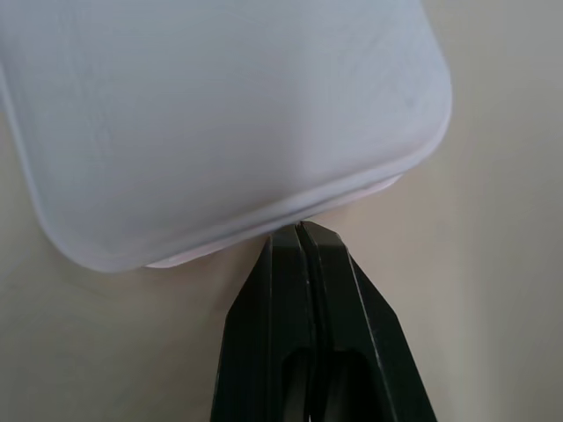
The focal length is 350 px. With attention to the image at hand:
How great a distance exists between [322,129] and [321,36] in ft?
0.082

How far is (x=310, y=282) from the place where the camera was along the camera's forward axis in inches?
2.59

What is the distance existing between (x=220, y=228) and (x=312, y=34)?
0.053 m

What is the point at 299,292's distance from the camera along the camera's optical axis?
6.2cm

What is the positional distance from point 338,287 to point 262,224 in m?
0.022

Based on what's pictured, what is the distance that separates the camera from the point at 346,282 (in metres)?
0.064

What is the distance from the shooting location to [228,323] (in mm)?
62

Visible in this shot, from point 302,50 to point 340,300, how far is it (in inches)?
2.39

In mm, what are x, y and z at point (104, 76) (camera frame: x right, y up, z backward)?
(-42, 32, -83)

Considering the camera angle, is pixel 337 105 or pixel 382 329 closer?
pixel 382 329

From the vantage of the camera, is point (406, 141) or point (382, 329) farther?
point (406, 141)

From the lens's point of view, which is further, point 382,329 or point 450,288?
point 450,288

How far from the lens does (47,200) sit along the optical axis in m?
0.077

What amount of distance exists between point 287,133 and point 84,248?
0.171ft

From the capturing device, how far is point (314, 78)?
3.31 inches

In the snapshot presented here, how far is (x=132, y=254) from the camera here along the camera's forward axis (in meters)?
0.077

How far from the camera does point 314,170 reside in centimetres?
8.0

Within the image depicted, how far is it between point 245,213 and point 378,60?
0.051m

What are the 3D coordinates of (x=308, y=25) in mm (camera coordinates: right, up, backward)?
(8, 46, -87)

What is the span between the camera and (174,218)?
7.5 cm

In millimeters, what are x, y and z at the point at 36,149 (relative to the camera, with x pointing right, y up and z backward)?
(-55, 14, -78)
